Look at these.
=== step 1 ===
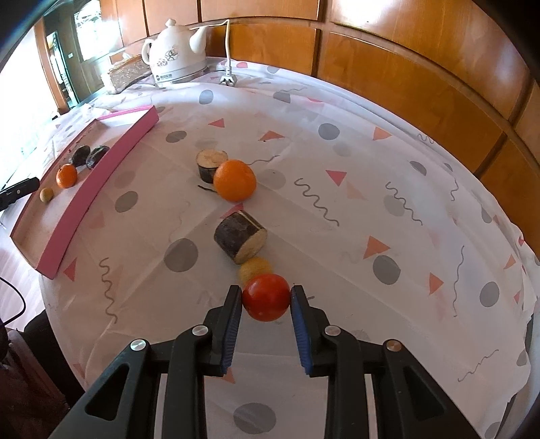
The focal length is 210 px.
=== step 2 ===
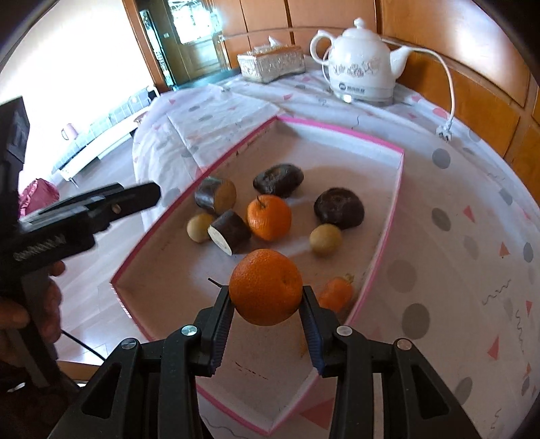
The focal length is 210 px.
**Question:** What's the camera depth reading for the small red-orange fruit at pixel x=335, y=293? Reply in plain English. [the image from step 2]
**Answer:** Approximately 13.1 cm.

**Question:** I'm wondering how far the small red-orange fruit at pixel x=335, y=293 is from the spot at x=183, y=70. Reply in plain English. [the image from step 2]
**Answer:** Looks like 445.1 cm.

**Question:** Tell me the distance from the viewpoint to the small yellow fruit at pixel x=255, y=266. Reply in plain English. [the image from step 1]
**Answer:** I'd estimate 14.7 cm.

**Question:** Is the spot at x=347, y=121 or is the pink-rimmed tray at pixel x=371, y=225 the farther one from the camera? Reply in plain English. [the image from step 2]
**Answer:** The spot at x=347, y=121 sits farther back.

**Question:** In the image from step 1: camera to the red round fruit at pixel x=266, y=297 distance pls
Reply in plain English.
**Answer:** The depth is 11.2 cm.

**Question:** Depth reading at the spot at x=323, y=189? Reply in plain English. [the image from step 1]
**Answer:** I'd say 21.3 cm.

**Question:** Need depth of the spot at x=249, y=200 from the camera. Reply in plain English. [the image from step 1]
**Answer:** 20.1 cm, roughly.

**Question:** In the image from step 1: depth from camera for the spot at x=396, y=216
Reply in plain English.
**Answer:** 19.9 cm from the camera.

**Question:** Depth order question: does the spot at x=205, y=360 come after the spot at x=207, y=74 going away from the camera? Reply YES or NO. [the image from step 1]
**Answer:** NO

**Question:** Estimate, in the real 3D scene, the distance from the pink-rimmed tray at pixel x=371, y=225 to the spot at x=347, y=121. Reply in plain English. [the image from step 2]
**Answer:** Straight line: 20.5 cm.

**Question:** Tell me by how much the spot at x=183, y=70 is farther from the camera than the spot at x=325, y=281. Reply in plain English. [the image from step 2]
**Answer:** It's 263.9 cm farther away.

